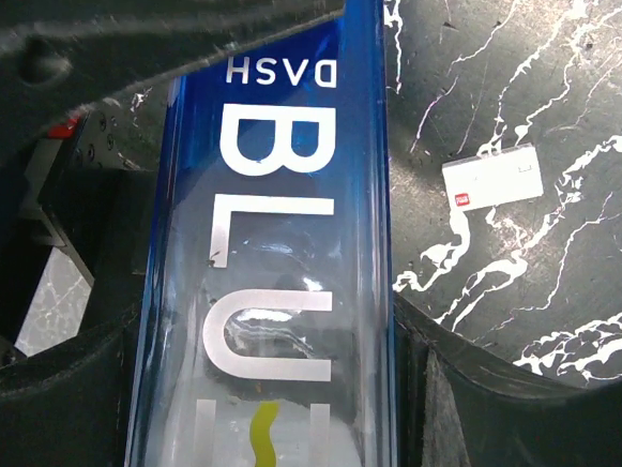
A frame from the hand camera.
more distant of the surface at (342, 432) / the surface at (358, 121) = surface at (358, 121)
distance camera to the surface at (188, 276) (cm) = 10.8
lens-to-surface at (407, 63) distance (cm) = 29.6
